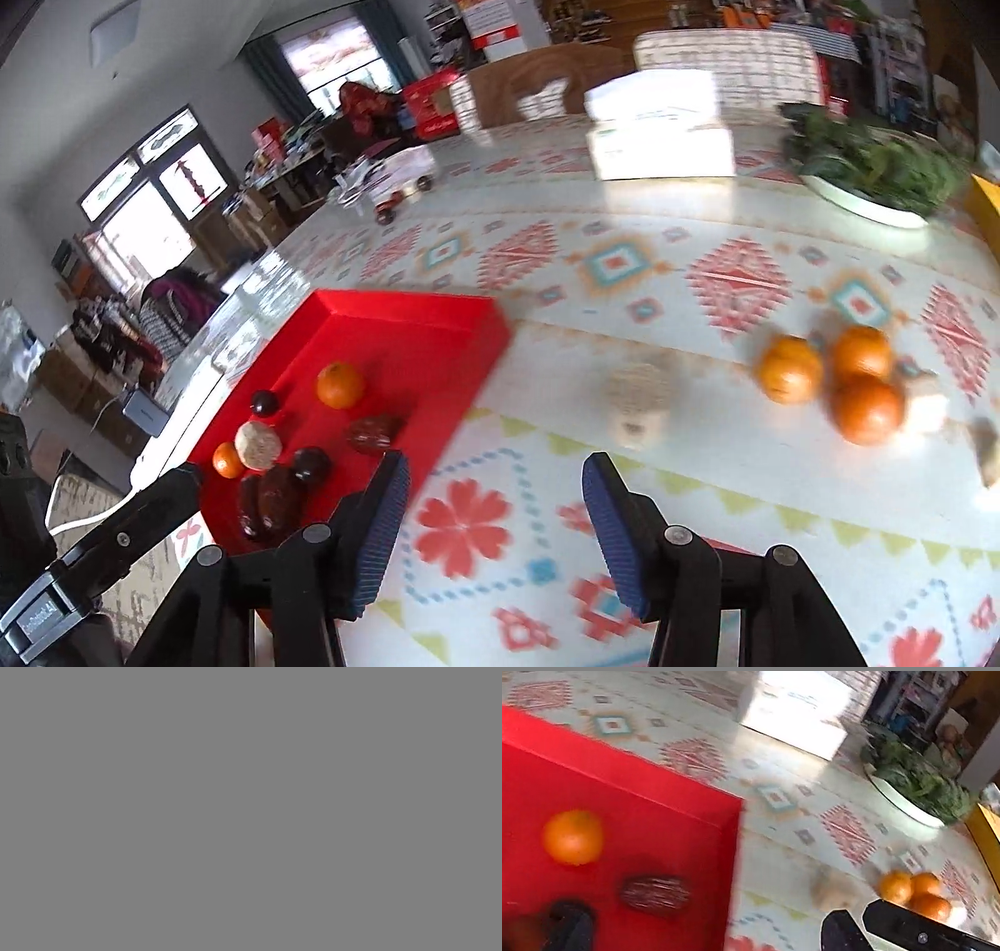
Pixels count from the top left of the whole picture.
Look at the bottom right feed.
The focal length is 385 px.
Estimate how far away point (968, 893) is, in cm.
41.0
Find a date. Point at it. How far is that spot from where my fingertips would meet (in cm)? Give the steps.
Where the fingertips would meet: at (707, 913), depth ≈ 13.1 cm
Date: at (654, 893), depth ≈ 21.8 cm
Forward = object depth − fingertip depth = 21.8 − 13.1 = 8.7 cm
Right of the fingertips ≈ -3.1 cm
Down from the fingertips ≈ 1.2 cm
Total distance = √(forward² + right² + down²) = √(8.7² + (-3.1)² + 1.2²) = 9.3 cm
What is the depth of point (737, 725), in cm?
50.0
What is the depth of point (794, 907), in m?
0.284
